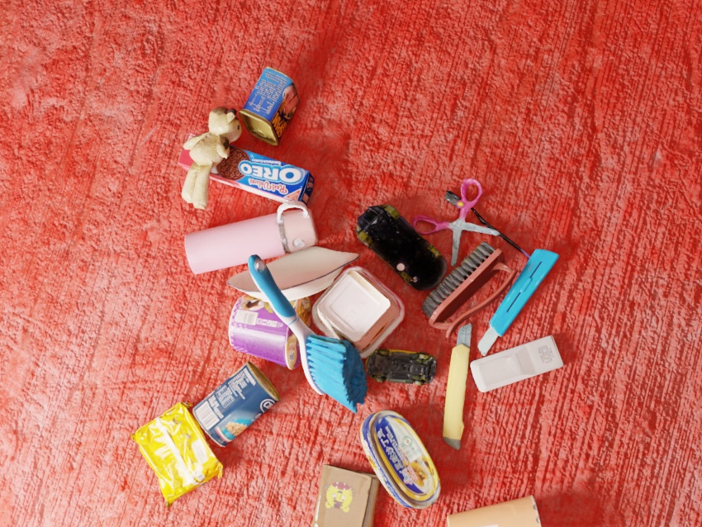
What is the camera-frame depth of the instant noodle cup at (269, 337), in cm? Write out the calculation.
Edges: (228, 322), (309, 322)
Actual size across the view ≈ 11.9 cm
Size in the image = 309 − 228 = 81 px
Focal length ≈ 760 px
Depth = focal length × actual size ÷ size in the image = 760 × 11.9 ÷ 81 = 111.7 cm
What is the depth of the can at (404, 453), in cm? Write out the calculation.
Edges: (372, 413), (425, 507)
Actual size across the view ≈ 15.4 cm
Size in the image = √((425 − 372)² + (507 − 413)²) = 108 px
Depth = focal length × actual size ÷ size in the image = 760 × 15.4 ÷ 108 = 108.4 cm
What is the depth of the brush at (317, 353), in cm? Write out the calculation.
Edges: (247, 270), (366, 383)
Actual size across the view ≈ 22.0 cm
Size in the image = √((366 − 247)² + (383 − 270)²) = 164 px
Depth = focal length × actual size ÷ size in the image = 760 × 22.0 ÷ 164 = 102.0 cm
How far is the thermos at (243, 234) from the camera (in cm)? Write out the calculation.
Edges: (187, 260), (313, 220)
Actual size across the view ≈ 20.1 cm
Size in the image = √((313 − 187)² + (260 − 220)²) = 132 px
Depth = focal length × actual size ÷ size in the image = 760 × 20.1 ÷ 132 = 115.7 cm
